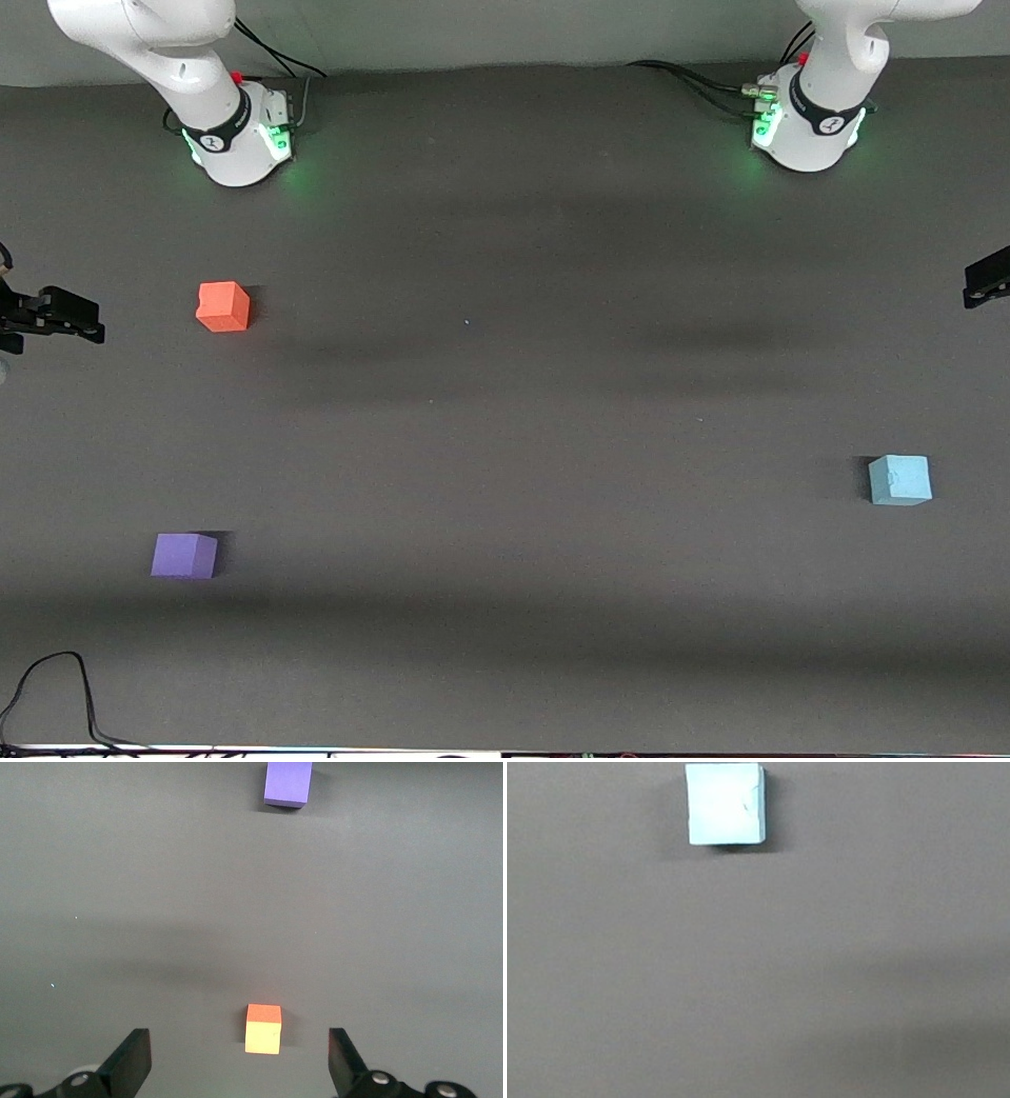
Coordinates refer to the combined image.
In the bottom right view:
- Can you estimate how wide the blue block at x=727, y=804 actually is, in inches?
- Around 2.5 in.
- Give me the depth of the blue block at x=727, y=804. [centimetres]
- Around 46.5 cm.
